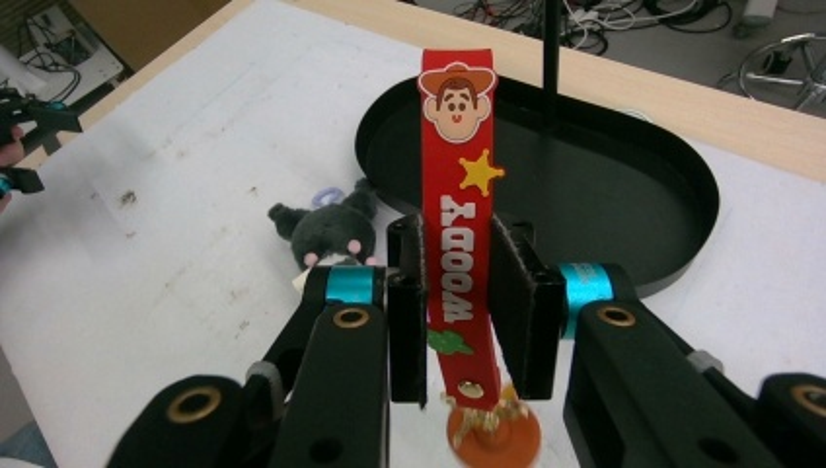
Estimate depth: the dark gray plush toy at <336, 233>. about 311 mm
